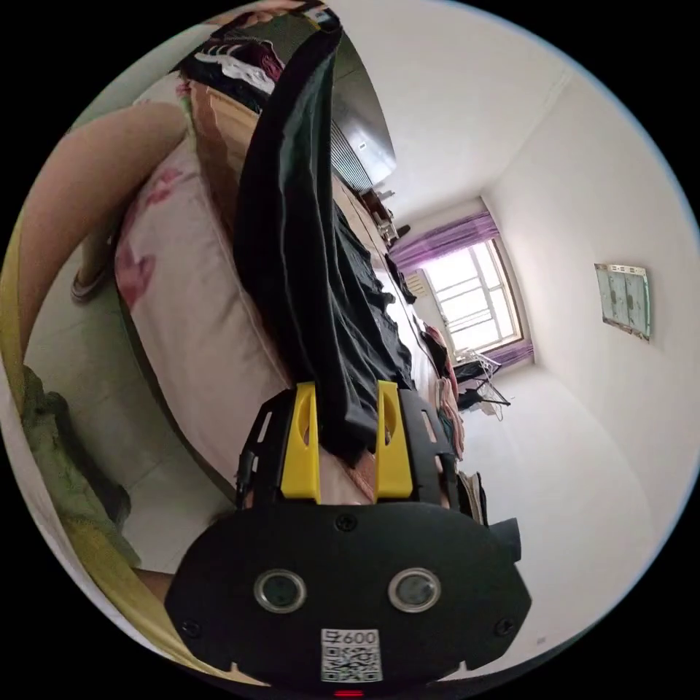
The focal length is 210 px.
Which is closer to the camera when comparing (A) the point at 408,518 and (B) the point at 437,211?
(A) the point at 408,518

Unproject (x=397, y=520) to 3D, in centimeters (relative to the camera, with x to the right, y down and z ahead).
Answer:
(1.3, 4.3, 4.4)

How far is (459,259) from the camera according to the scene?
4.481m

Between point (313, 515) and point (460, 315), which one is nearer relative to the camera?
point (313, 515)

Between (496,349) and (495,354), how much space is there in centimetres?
14.7

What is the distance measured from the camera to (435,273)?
15.692 ft

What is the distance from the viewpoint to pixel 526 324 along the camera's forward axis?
14.092 feet

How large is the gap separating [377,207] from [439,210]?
2.793m

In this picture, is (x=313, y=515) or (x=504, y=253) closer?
(x=313, y=515)

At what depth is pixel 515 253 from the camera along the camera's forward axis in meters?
3.506

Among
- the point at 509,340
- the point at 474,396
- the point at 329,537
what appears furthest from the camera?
the point at 509,340

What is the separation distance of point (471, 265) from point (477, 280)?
0.424m

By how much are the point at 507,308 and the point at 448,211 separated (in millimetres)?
2948

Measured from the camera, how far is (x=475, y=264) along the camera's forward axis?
4387 mm

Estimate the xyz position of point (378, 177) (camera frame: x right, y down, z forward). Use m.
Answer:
(0.357, -2.227, 1.957)

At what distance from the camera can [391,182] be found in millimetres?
2273

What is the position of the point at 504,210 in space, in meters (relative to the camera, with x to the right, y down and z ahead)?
(3.365, -3.205, 3.004)

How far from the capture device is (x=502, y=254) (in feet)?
12.917

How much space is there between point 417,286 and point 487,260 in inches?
80.01

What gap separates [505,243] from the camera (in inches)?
146.62

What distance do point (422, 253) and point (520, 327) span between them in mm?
3314

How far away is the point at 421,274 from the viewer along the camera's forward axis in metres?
4.840

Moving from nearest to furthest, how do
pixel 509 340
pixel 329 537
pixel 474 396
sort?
pixel 329 537 < pixel 474 396 < pixel 509 340
